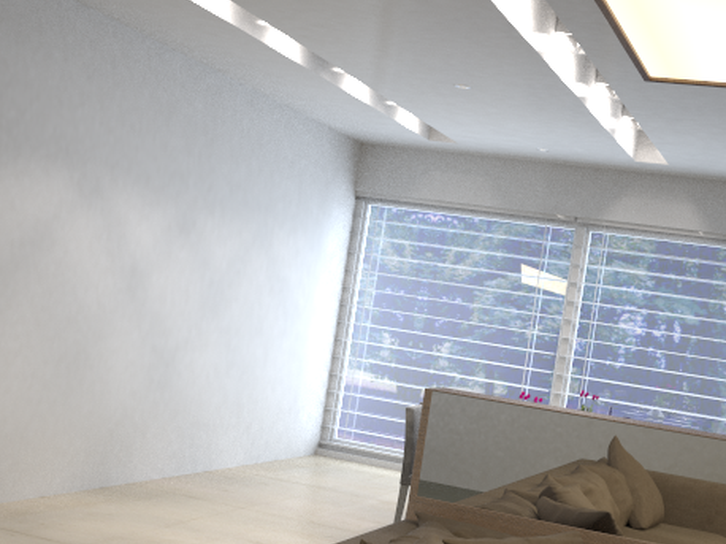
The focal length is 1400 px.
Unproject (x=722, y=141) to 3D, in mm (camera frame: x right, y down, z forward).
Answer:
(2125, -772, 8485)

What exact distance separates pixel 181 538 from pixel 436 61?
2.69 meters

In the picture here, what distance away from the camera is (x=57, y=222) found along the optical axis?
6.95m

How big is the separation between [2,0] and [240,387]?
12.8 feet

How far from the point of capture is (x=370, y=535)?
372 centimetres

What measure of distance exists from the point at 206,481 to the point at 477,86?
2.97m

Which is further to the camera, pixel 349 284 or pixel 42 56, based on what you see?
pixel 349 284

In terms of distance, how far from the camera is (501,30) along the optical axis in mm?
6179

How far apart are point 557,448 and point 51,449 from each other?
3.81 m

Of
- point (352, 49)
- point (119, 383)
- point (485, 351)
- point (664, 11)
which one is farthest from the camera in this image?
point (485, 351)

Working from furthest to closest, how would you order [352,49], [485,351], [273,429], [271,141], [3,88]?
[485,351], [273,429], [271,141], [352,49], [3,88]

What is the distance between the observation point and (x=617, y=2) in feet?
9.41

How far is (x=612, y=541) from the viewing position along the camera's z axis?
4016mm

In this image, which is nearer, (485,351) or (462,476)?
(462,476)

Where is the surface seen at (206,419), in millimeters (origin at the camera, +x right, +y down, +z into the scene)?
(-1013, 955, 9026)

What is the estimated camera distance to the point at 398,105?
8.84 metres

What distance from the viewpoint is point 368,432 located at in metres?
11.2

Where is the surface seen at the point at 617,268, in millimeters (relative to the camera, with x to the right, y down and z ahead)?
(1882, -23, 10553)

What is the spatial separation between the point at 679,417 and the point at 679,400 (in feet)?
0.42

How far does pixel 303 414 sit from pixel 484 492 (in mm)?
6674

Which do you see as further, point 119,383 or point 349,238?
point 349,238

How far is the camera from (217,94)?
853 cm

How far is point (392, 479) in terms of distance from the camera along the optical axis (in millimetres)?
10246
